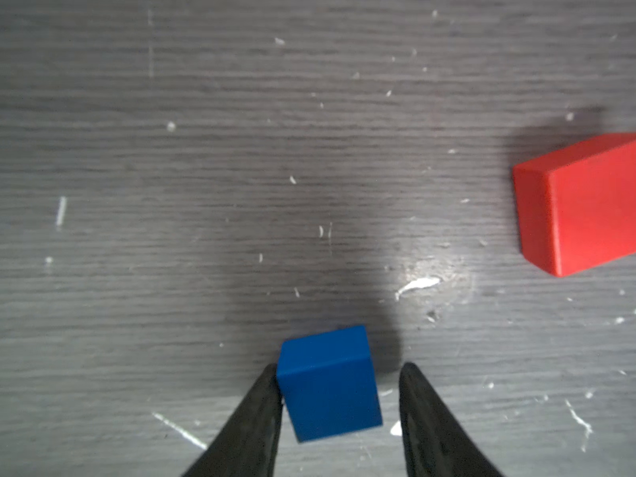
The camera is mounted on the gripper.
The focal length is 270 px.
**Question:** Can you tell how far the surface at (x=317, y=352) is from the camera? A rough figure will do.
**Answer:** 9 centimetres

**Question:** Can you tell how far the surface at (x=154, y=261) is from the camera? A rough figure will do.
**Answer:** 9 centimetres

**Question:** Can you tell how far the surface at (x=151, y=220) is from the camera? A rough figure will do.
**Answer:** 8 centimetres

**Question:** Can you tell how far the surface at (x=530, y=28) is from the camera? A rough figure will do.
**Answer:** 7 centimetres

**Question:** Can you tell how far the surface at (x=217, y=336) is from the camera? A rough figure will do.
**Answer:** 10 centimetres

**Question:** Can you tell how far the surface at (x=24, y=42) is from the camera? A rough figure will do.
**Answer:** 7 centimetres

